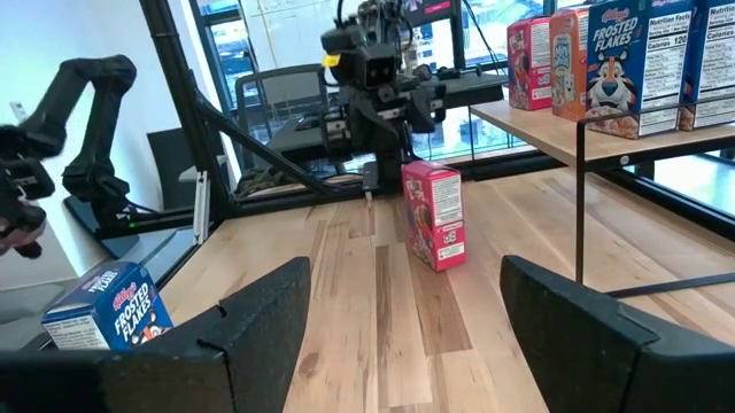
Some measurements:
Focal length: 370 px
**what in-plane offset gets the end effector aligned with the blue cereal box @ column 110, row 316 in the wrist cam view
Answer in cm. Format: JSON Count left and up as positive.**
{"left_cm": 21.7, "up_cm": -12.5}

**Closer to the TCP: the orange box @ column 570, row 18 or the pink-red box @ column 432, row 181? Format: JSON**
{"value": "pink-red box"}

**fingertips to the blue cereal box @ column 110, row 316, forward component along the tool axis only (cm)? Format: JSON**
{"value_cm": 14.3}

